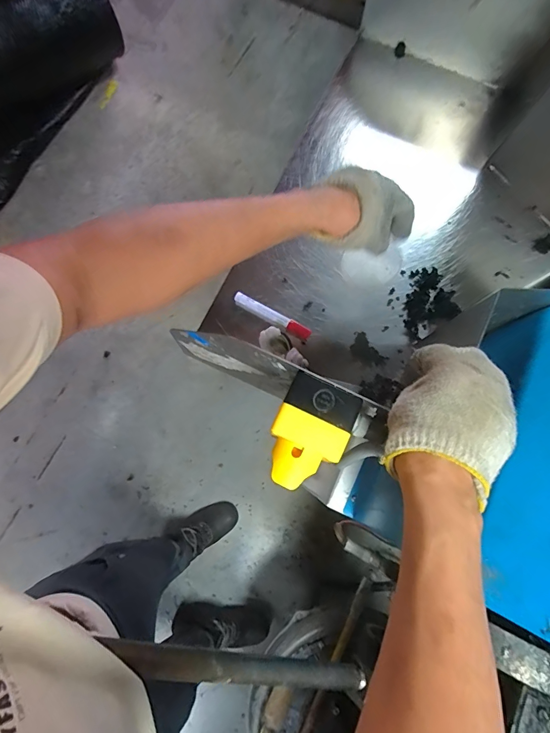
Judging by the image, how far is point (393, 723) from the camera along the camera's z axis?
221 millimetres

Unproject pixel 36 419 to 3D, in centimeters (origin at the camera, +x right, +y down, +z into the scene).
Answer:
(-88.6, 19.6, 141.9)

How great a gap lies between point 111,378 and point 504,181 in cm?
138.0

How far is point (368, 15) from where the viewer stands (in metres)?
0.727

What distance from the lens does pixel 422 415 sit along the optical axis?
0.306m

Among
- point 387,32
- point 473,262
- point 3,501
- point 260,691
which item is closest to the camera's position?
point 473,262

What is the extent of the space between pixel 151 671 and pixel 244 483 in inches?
42.55

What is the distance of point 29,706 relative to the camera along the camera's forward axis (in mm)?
208

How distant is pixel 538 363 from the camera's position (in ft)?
1.379

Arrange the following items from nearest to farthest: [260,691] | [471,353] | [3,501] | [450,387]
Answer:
[450,387] < [471,353] < [260,691] < [3,501]

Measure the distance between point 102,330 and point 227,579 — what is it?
104.7 cm

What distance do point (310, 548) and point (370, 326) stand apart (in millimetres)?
1059

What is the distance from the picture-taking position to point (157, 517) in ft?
4.522

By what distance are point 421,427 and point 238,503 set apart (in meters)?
1.205

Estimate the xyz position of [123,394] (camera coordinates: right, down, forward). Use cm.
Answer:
(-59.1, 11.1, 148.7)

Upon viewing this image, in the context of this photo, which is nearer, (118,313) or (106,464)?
(118,313)

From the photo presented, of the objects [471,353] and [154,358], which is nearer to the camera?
[471,353]

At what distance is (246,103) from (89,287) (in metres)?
1.924

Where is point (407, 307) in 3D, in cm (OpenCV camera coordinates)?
(21.7, -9.7, 62.9)

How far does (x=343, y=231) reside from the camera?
42.9cm

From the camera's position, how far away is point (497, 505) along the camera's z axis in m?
0.390

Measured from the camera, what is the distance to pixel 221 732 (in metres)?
1.243

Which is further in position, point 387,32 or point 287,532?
point 287,532
